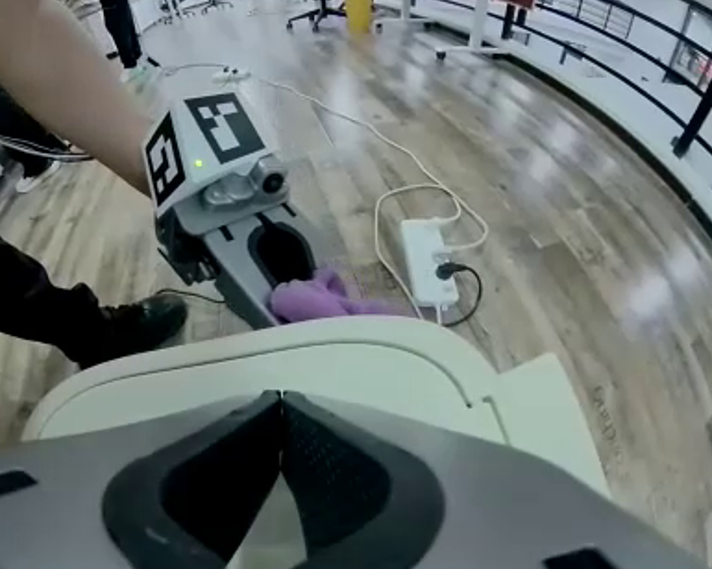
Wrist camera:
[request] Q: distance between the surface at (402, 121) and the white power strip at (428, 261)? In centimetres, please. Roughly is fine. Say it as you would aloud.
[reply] Sixty-eight centimetres.
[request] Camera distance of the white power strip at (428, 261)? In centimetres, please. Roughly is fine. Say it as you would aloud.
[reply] Sixty-three centimetres.
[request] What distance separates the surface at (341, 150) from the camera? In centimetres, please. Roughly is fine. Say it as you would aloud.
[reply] Eighty-eight centimetres.
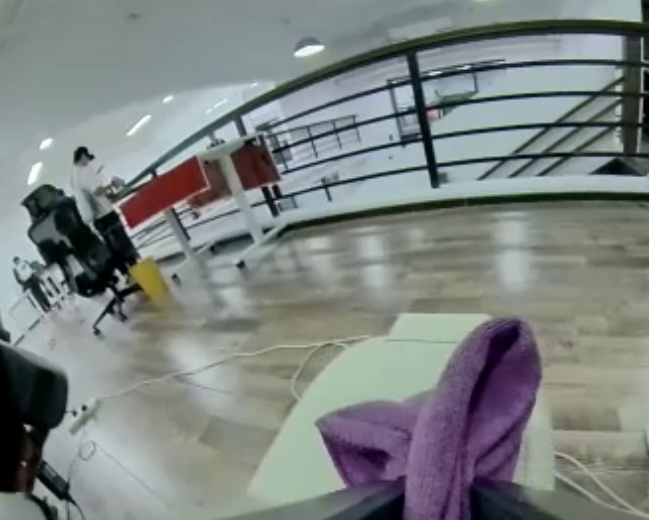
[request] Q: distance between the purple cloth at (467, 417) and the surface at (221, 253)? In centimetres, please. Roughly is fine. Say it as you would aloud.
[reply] Two hundred ninety centimetres.
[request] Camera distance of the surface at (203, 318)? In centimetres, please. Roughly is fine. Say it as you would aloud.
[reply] One hundred seventy centimetres.
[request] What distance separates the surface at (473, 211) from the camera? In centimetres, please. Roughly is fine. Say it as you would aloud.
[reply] One hundred sixty-four centimetres.
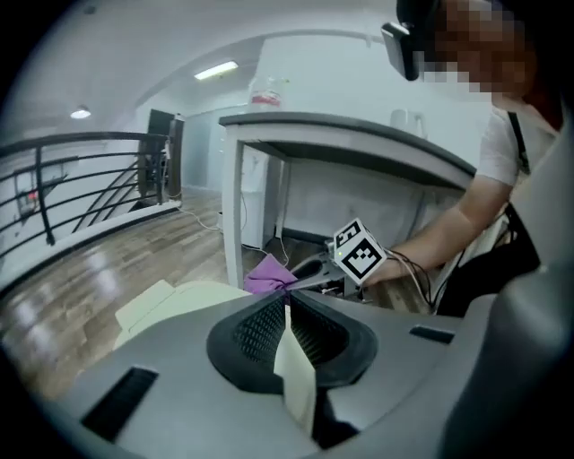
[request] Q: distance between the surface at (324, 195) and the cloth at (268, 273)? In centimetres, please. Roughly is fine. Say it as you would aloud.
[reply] Ninety-five centimetres.
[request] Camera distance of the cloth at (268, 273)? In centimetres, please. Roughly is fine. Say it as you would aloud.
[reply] Twenty-seven centimetres.
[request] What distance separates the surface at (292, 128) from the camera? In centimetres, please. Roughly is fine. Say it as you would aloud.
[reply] Thirty-two centimetres.
